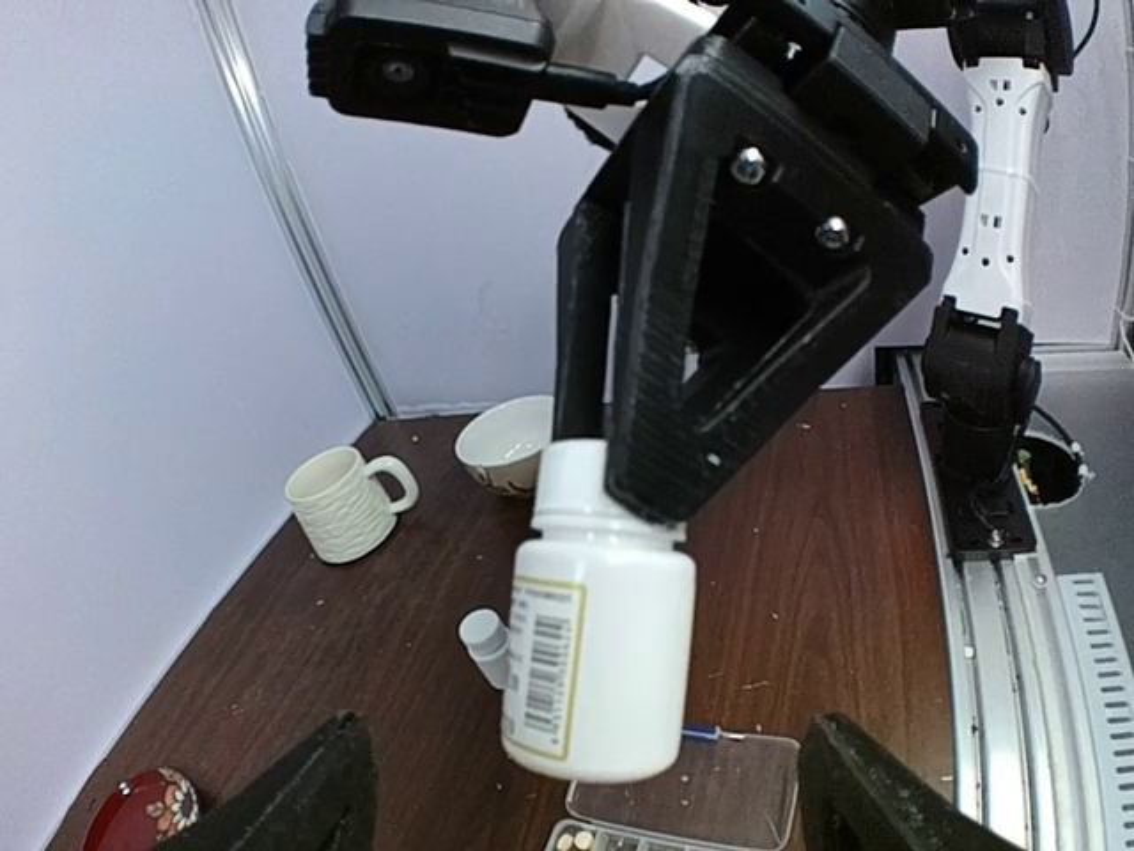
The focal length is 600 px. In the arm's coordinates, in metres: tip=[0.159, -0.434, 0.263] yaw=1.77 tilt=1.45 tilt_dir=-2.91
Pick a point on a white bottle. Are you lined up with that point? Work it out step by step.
White bottle: at (599, 624)
Spot straight below the gripper: (590, 753)
Gap right in the picture ≈ 0.007 m
Gap up in the picture ≈ 0.011 m
Picture right, in the arm's axes = (cos(yaw), sin(yaw)) = (cos(1.77), sin(1.77)) = (-0.198, 0.980)
Picture up, in the arm's axes = (-sin(yaw), cos(yaw)) = (-0.980, -0.198)
Move = gap right · picture right + gap up · picture up = 0.007 · (-0.198, 0.980) + 0.011 · (-0.980, -0.198) = (-0.012, 0.005) m
Goal = tip + move = (0.159, -0.434) + (-0.012, 0.005) = (0.147, -0.429) m
Distance to move = √((-0.012)² + 0.005²) = 0.013 m
Lined up (within 0.02 m)? 0.013 < 0.02, so yes
